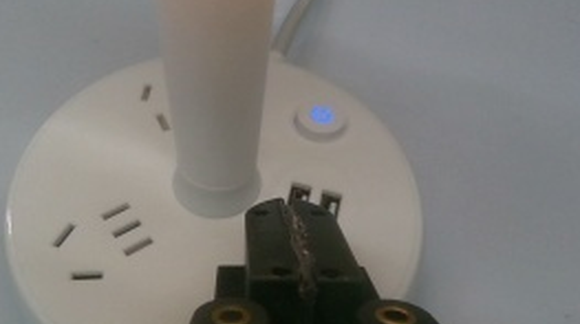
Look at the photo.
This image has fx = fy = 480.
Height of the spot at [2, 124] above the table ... 0.0 in.
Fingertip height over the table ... 1.6 in.
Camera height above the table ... 5.5 in.
